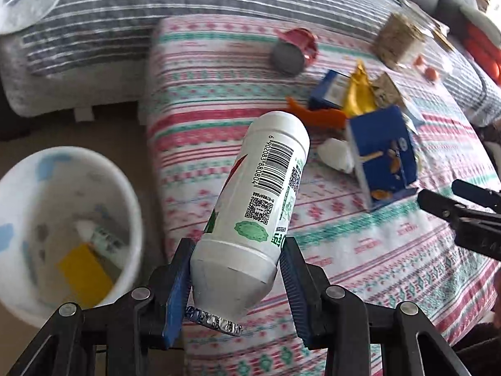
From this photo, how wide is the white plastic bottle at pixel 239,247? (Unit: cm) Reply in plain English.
Something like 3.5 cm.
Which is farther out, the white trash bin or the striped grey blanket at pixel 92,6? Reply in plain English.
I think the striped grey blanket.
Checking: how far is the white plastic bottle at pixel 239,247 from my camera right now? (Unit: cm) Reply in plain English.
Somewhere near 9.9 cm.
